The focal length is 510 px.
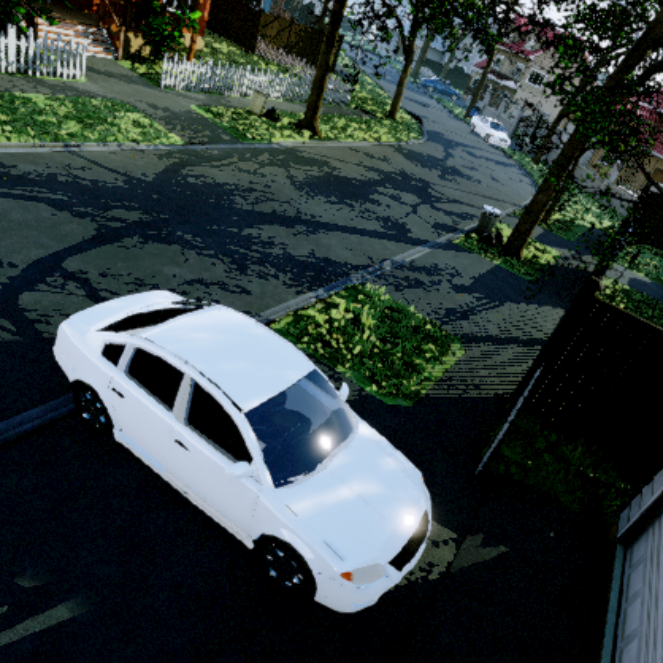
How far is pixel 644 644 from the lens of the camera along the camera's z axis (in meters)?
4.33

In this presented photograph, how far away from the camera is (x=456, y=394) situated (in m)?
8.51

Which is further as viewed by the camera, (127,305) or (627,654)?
(127,305)

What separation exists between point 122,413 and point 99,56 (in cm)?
1752

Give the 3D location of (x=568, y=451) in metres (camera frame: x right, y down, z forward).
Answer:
(3.82, 1.92, 7.81)

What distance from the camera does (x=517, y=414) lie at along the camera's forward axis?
8.55 m

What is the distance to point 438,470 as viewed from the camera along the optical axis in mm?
6944

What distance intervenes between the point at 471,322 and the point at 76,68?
1382cm

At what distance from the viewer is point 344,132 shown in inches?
869

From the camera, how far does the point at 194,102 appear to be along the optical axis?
1799 centimetres

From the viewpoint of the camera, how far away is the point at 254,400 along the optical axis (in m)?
5.09

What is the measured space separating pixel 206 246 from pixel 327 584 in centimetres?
729

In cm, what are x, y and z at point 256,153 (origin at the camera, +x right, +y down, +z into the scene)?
(-227, -561, 1606)

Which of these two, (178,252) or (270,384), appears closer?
(270,384)

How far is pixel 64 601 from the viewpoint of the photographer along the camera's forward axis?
4.59 meters

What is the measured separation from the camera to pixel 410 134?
27.4 metres

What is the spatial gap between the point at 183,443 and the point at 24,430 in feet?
6.29

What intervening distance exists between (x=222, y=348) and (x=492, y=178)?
76.0ft

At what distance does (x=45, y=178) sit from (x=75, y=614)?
876 cm

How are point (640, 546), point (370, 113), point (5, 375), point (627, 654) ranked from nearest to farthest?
point (627, 654) < point (640, 546) < point (5, 375) < point (370, 113)

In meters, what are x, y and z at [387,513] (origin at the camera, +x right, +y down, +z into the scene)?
(0.58, 1.76, 4.98)

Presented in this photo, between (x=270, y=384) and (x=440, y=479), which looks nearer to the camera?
(x=270, y=384)

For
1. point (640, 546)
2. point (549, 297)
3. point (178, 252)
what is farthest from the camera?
point (549, 297)
